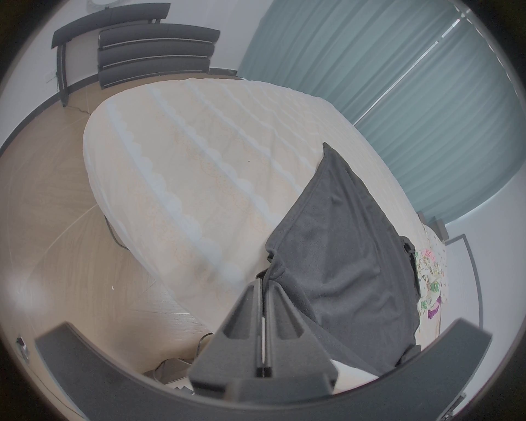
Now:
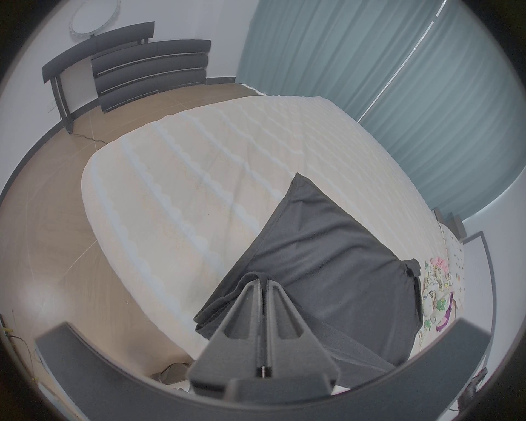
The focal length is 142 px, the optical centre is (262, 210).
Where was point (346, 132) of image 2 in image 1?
[346, 130]
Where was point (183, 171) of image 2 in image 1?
[217, 122]
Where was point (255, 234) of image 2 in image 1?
[293, 187]
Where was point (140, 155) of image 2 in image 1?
[169, 100]
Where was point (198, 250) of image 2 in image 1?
[241, 192]
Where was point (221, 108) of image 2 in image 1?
[244, 84]
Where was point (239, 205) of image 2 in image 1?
[276, 160]
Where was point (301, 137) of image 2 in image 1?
[313, 124]
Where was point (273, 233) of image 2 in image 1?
[308, 189]
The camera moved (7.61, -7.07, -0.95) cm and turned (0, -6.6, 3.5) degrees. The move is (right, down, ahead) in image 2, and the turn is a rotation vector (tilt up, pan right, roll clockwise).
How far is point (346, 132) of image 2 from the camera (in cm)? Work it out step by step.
Same point in image 1: (346, 130)
Lens distortion: too large to triangulate
Estimated depth ≈ 59.7 cm
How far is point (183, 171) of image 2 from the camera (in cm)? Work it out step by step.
Same point in image 1: (217, 122)
Lens distortion: too large to triangulate
Estimated depth ≈ 21.4 cm
